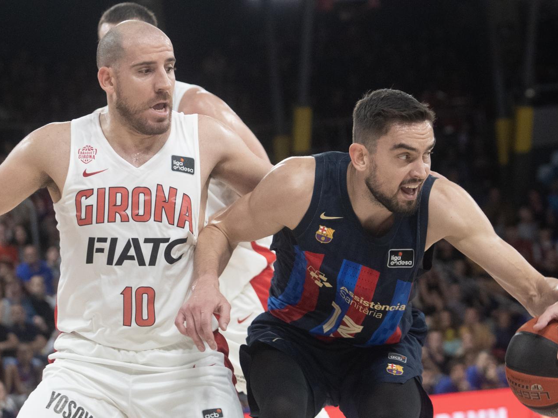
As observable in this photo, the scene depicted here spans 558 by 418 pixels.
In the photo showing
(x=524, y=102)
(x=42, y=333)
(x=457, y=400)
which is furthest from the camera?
(x=524, y=102)

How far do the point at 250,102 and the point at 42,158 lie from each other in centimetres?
1430

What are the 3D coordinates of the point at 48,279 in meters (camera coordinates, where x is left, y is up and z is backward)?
(2.80, -0.86, -9.24)

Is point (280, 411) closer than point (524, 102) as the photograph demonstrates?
Yes

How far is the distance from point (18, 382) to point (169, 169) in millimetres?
5560

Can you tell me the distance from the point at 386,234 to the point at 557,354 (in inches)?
32.5

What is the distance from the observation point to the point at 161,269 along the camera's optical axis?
10.8 feet

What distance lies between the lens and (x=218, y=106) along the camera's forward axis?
170 inches

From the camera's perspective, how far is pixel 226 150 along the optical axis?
3624 millimetres

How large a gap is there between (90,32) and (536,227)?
10944mm

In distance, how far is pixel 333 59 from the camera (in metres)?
18.4

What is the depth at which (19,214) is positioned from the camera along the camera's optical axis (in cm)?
1043

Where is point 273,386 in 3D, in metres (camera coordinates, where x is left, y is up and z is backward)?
(0.02, -0.74, -3.20)

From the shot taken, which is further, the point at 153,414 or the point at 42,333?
the point at 42,333

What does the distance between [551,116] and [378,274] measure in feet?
44.4

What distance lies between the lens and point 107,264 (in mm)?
3271

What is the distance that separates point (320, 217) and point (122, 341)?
39.7 inches

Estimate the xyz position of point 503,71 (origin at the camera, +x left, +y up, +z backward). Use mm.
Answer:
(-4925, 3023, -17047)

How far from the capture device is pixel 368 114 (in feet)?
10.9

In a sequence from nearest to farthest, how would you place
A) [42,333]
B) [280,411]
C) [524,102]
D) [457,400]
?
[280,411] → [457,400] → [42,333] → [524,102]

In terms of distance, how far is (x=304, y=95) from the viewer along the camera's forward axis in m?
15.1

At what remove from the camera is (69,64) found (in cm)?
1732

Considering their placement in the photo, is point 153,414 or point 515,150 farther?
point 515,150
